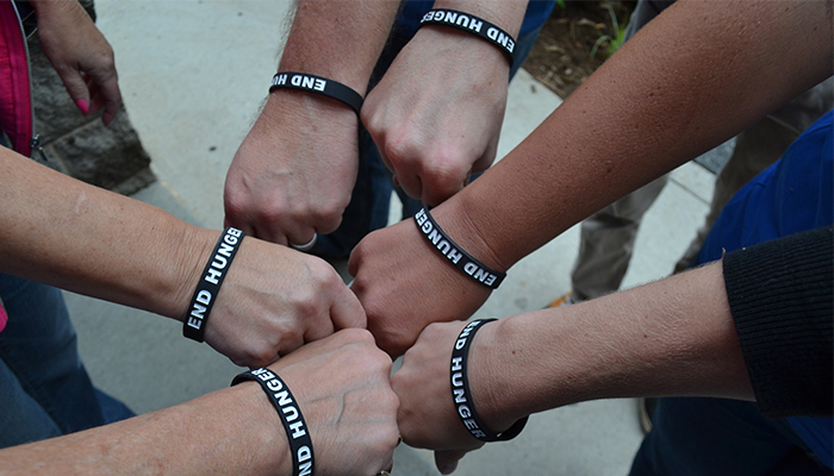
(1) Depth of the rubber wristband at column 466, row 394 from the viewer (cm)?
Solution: 38.7 cm
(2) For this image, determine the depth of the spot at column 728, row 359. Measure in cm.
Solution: 31.2 cm
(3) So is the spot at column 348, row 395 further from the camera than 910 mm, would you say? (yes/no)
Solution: No
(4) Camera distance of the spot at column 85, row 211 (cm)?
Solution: 36.6 cm
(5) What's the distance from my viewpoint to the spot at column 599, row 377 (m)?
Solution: 0.349 m
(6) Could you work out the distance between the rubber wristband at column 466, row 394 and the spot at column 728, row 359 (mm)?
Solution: 141 mm
